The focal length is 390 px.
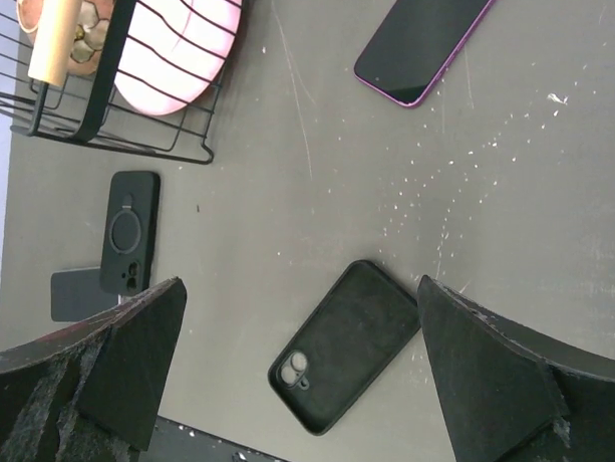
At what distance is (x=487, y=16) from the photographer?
0.303m

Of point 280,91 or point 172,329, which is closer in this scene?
point 172,329

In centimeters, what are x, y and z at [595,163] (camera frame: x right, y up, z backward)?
(19.5, 4.6, -26.1)

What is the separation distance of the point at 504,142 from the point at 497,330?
0.781 feet

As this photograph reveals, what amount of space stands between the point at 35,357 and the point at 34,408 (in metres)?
0.013

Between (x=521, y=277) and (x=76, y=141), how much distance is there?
0.349 m

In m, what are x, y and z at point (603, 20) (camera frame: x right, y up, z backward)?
(0.203, 0.144, -0.266)

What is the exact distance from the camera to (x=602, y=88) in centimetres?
26.3

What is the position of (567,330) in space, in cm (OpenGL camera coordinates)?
(17.6, -6.8, -26.2)

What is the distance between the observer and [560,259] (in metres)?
0.267

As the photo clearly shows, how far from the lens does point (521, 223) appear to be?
280mm

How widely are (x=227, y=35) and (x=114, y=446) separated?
382mm

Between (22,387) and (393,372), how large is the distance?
0.962 feet

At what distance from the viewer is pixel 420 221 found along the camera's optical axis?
1.038 ft

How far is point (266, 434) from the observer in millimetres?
373

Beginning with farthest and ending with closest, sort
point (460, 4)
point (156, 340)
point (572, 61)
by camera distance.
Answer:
point (460, 4), point (572, 61), point (156, 340)

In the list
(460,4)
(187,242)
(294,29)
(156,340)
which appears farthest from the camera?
(187,242)

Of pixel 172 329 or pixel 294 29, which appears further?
pixel 294 29

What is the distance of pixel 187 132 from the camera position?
42.1cm

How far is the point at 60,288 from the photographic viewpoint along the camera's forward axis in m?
0.540

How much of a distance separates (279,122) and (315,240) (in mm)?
126

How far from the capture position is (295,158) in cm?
38.0
